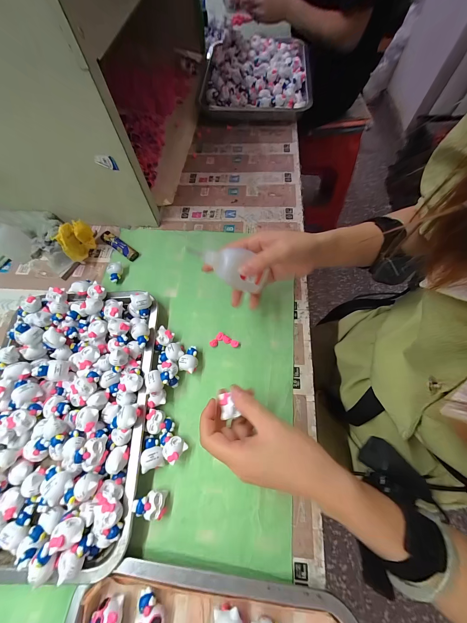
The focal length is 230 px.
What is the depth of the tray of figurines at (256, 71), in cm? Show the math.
Edge pixels: (203, 82), (310, 82)
True size ~ 24.7 cm
Size in the image = 310 - 203 = 107 px
Depth = focal length * true size / size in the image = 230 * 24.7 / 107 = 53.1 cm
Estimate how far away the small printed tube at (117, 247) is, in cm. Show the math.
Edge pixels: (102, 233), (137, 258)
True size ~ 7.4 cm
Size in the image = sqrt((137 - 102)**2 + (258 - 233)**2) = 43 px
Depth = focal length * true size / size in the image = 230 * 7.4 / 43 = 39.6 cm
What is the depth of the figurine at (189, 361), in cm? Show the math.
Edge pixels: (191, 346), (190, 373)
True size ~ 3.6 cm
Size in the image = sqrt((191 - 190)**2 + (373 - 346)**2) = 27 px
Depth = focal length * true size / size in the image = 230 * 3.6 / 27 = 30.7 cm
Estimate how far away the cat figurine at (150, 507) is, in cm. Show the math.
Edge pixels: (132, 505), (168, 505)
True size ~ 3.8 cm
Size in the image = 168 - 132 = 36 px
Depth = focal length * true size / size in the image = 230 * 3.8 / 36 = 24.3 cm
